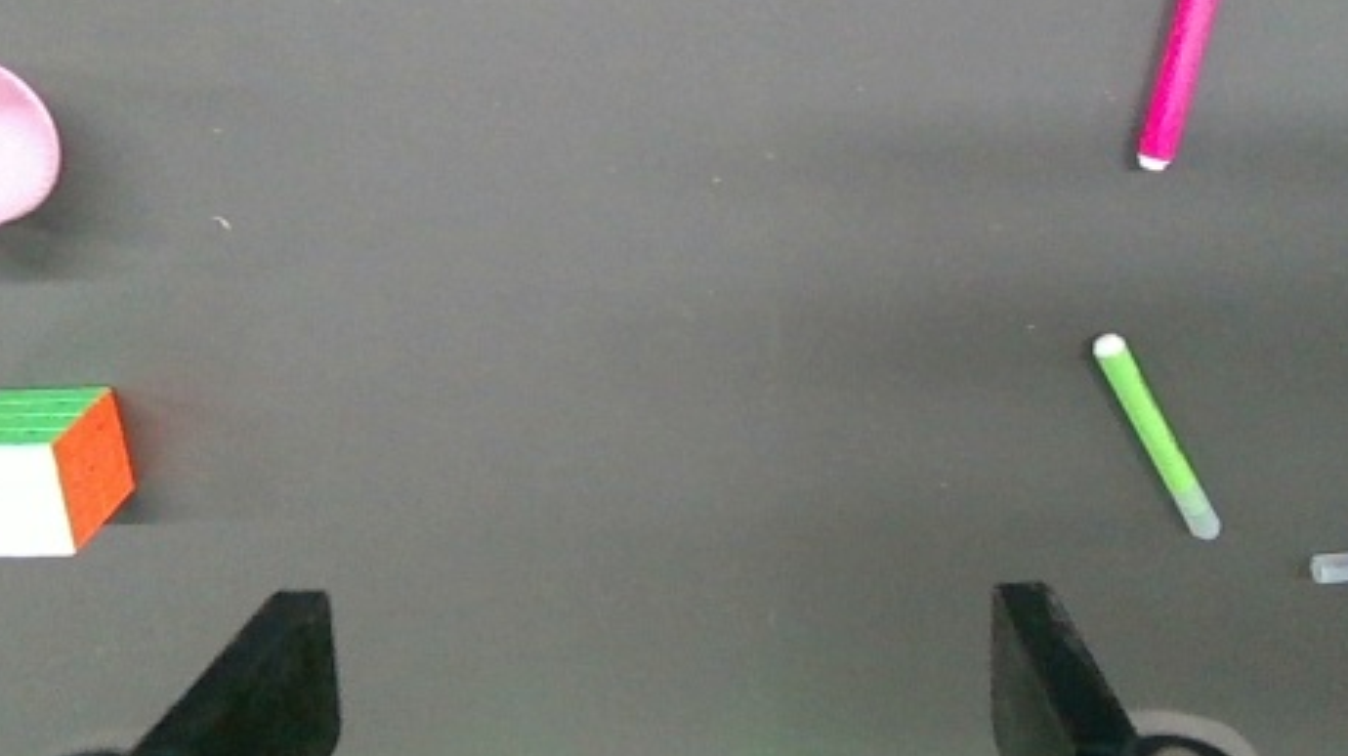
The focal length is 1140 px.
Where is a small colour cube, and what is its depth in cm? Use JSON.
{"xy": [27, 473], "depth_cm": 52.3}
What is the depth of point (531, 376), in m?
0.577
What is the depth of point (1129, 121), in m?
0.538
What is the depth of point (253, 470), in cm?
59.2
